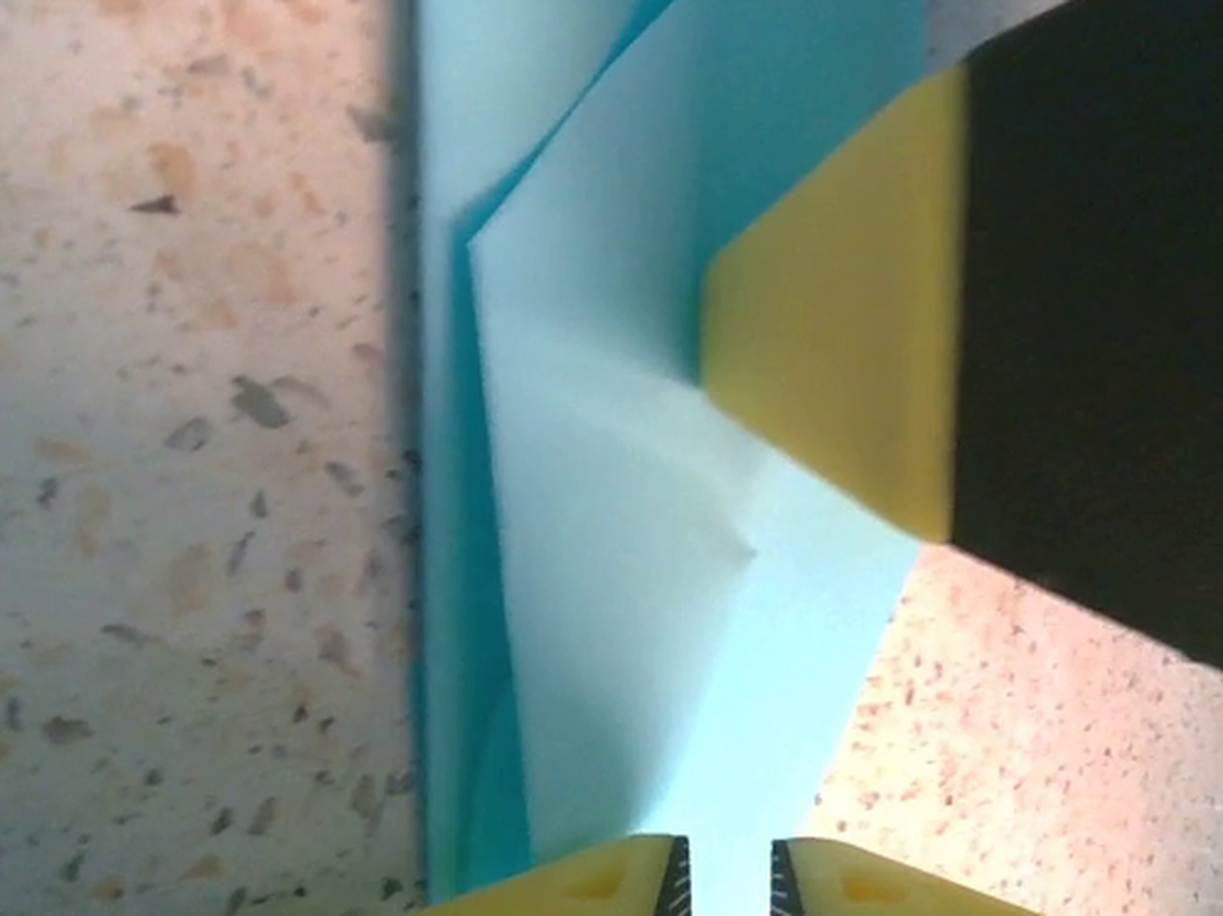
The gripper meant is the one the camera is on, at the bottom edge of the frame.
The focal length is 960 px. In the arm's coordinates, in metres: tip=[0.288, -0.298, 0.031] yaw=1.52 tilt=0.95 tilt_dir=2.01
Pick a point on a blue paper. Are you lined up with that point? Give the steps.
Blue paper: at (700, 597)
Spot straight below the gripper: (583, 825)
Gap right in the image ≈ 0.019 m
Gap up in the image ≈ 0.024 m
Image right, in the arm's axes = (cos(yaw), sin(yaw)) = (cos(1.52), sin(1.52)) = (0.051, 0.999)
Image up, in the arm's axes = (-sin(yaw), cos(yaw)) = (-0.999, 0.051)
Move = gap right × image right + gap up × image up = 0.019 × (0.051, 0.999) + 0.024 × (-0.999, 0.051) = (-0.023, 0.020) m
New position = tip + move = (0.288, -0.298) + (-0.023, 0.020) = (0.265, -0.278) m
Length of the move = √((-0.023)² + 0.020²) = 0.030 m
Lined up (within 0.02 m)? 0.030 ≥ 0.02, so no
